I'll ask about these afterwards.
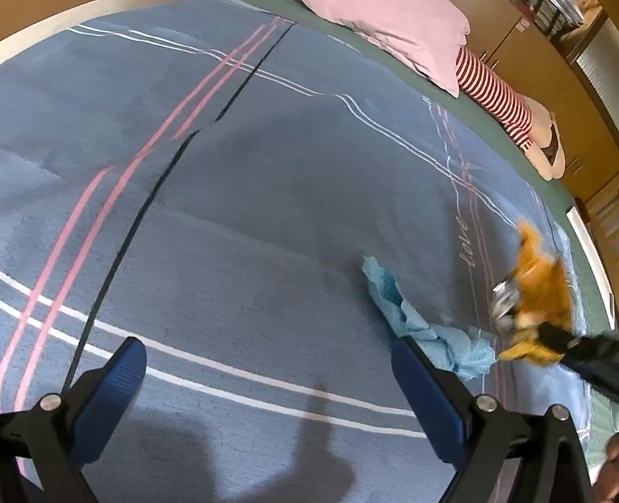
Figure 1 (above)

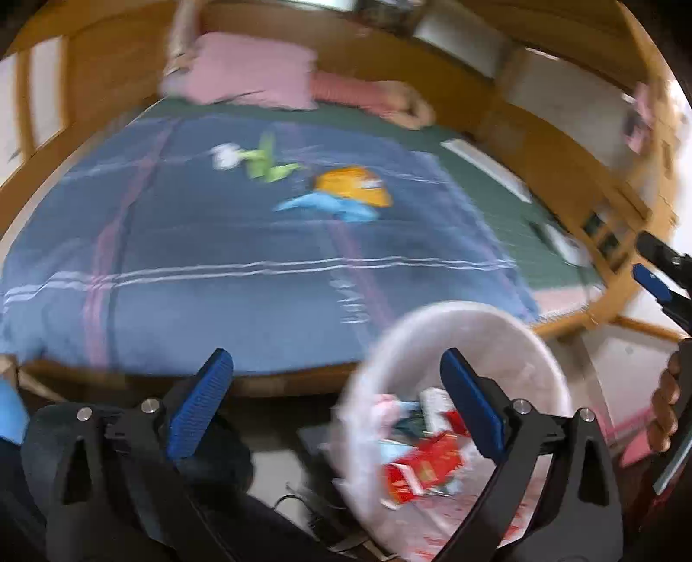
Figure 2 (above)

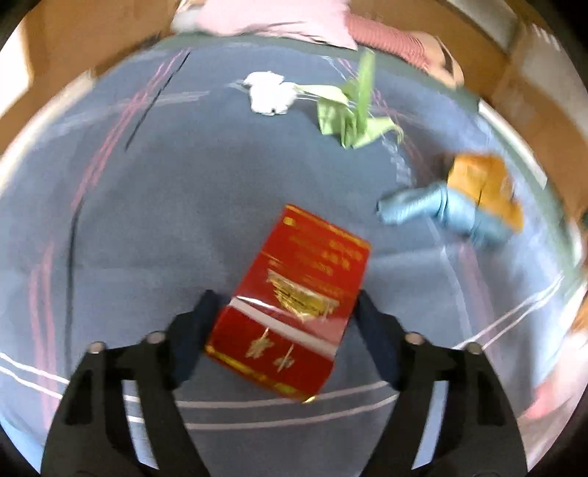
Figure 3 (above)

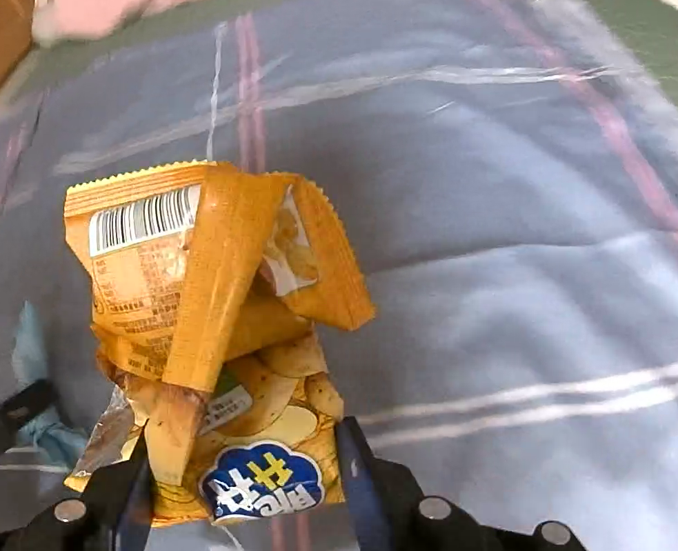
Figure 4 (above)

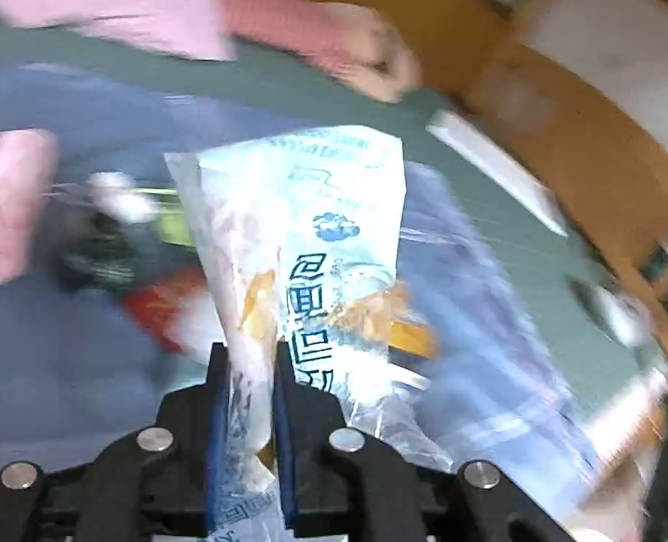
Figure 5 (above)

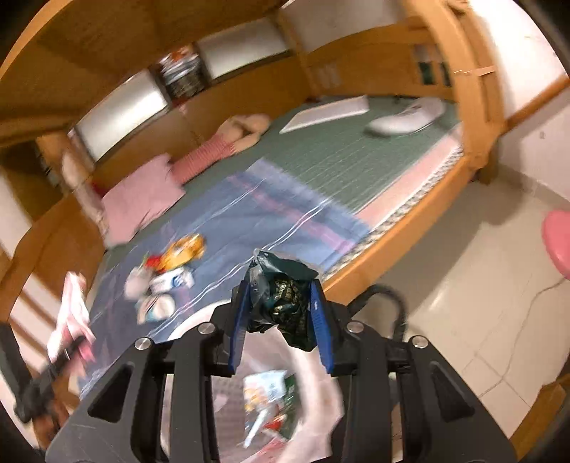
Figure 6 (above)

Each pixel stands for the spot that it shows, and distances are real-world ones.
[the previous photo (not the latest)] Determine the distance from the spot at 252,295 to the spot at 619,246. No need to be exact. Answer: Roughly 1610 millimetres.
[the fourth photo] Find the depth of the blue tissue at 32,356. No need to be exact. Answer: Roughly 265 millimetres.
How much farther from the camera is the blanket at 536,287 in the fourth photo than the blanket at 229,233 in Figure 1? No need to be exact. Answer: 74 millimetres.
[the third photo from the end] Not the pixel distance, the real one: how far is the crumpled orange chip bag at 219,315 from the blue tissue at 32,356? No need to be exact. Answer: Roughly 285 millimetres.
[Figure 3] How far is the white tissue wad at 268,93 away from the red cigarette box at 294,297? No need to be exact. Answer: Roughly 203 millimetres.
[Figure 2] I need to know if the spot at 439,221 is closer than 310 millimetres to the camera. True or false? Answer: False.
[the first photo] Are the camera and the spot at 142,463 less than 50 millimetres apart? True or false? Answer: False.
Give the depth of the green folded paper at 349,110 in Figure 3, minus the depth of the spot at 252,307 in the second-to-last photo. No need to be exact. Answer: 61 millimetres.
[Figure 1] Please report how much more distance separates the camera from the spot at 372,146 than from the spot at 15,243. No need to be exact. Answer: Roughly 198 millimetres.
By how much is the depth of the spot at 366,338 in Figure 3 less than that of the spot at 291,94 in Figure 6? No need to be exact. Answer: 1505 millimetres.
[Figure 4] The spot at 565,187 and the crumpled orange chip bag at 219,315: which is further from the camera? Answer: The spot at 565,187.
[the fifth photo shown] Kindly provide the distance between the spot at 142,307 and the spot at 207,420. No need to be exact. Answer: Roughly 251 millimetres.
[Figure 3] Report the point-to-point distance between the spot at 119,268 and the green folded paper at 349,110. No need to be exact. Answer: Roughly 220 millimetres.
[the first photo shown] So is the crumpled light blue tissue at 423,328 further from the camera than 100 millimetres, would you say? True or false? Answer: True.
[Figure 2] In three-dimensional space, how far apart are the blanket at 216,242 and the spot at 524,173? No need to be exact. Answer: Roughly 1724 millimetres.
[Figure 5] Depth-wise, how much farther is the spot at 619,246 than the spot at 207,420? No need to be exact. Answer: Roughly 1246 millimetres.
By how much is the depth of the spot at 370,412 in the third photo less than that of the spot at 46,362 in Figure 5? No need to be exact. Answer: 143 millimetres.
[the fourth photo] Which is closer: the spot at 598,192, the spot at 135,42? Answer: The spot at 598,192.
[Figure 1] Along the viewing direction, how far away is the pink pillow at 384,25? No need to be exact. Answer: Roughly 572 millimetres.
